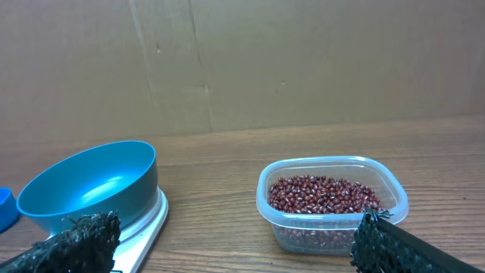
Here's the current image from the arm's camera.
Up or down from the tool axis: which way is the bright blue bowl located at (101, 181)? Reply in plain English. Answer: In the gripper's frame, the vertical direction toward the bright blue bowl located at (101, 181) is down.
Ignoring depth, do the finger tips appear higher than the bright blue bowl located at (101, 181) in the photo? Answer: No.
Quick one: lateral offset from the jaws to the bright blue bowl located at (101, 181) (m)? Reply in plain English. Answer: Measured sideways from the fingers, the position of the bright blue bowl located at (101, 181) is 0.227 m to the left.
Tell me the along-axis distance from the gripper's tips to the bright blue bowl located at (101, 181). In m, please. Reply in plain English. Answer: The approach-axis offset between the TCP and the bright blue bowl located at (101, 181) is 0.257 m.
